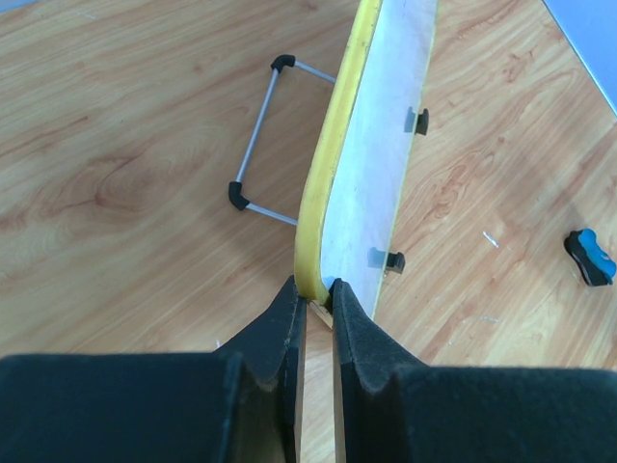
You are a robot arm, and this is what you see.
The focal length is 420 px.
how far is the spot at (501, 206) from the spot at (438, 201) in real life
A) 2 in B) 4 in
B) 4 in
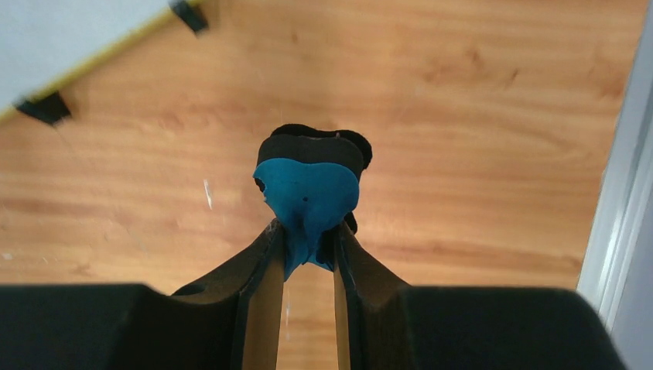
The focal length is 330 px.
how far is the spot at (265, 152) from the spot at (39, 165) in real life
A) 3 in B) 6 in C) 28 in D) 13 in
D) 13 in
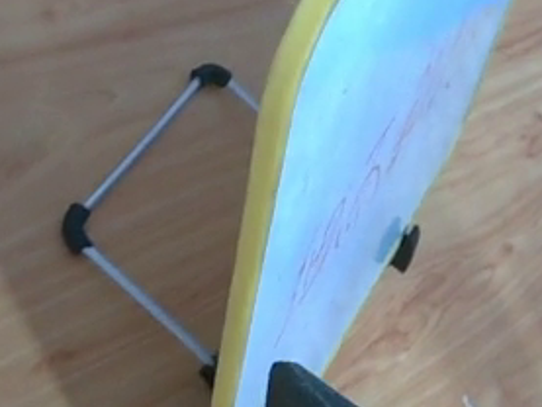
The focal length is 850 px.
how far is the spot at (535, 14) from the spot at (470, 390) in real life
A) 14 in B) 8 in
A) 14 in
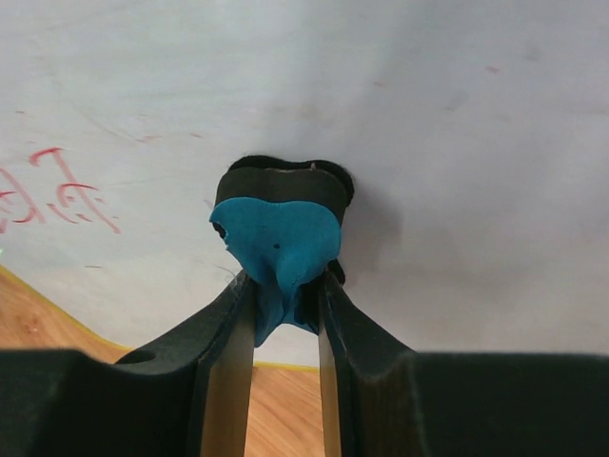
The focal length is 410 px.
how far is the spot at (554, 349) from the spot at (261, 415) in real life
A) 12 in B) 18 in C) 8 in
C) 8 in
